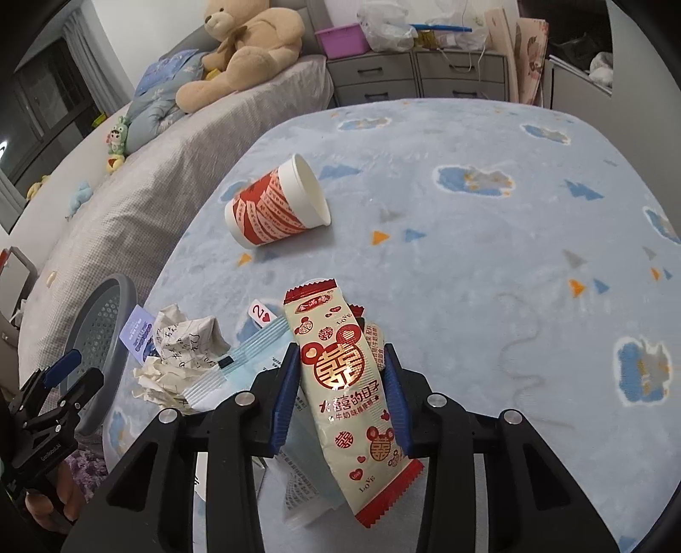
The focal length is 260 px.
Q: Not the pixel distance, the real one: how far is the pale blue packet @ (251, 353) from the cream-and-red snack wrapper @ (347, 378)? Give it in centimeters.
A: 5.3 centimeters.
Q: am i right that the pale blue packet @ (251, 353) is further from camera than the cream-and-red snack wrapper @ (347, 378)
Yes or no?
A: Yes.
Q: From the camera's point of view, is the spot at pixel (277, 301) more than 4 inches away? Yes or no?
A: Yes.
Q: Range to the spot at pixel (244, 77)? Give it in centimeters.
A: 70.7 centimeters.
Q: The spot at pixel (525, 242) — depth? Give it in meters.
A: 0.173 meters.
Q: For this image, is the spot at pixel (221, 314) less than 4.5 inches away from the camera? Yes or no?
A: No.
